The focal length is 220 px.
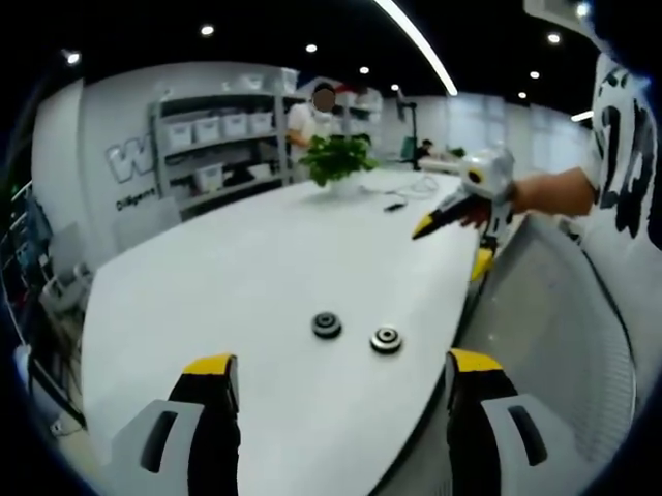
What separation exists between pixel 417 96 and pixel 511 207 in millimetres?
5389

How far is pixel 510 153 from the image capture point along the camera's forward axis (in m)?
0.201

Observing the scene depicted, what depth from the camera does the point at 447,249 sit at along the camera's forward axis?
1.664ft

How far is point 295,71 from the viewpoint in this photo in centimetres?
218.9

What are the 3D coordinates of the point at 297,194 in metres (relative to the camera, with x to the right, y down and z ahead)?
(-0.220, -0.325, 1.163)

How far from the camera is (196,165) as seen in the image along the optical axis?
6.911ft

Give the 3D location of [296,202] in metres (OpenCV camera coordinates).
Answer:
(-0.197, -0.249, 1.020)

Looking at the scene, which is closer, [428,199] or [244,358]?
[244,358]

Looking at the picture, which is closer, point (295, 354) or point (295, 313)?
point (295, 354)

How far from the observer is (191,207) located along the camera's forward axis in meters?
2.142

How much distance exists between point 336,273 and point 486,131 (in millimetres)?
5006

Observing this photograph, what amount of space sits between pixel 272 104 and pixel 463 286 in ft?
9.622

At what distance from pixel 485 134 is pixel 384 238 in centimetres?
478.3

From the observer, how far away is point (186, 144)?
1556mm

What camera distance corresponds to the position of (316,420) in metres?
0.188

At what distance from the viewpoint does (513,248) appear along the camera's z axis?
0.271m

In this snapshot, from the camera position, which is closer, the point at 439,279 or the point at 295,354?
the point at 295,354
